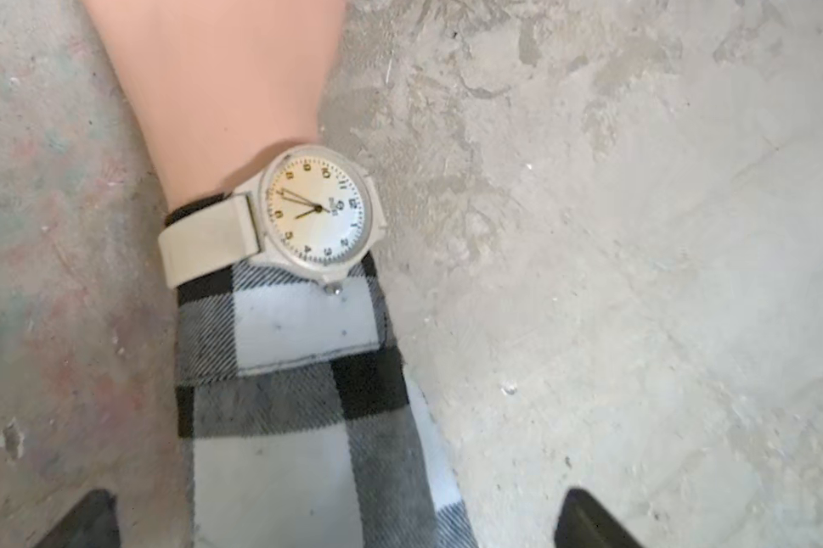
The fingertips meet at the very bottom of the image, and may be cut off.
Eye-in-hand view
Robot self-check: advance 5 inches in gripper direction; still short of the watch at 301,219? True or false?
False.
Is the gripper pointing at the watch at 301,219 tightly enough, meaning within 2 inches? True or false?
True.
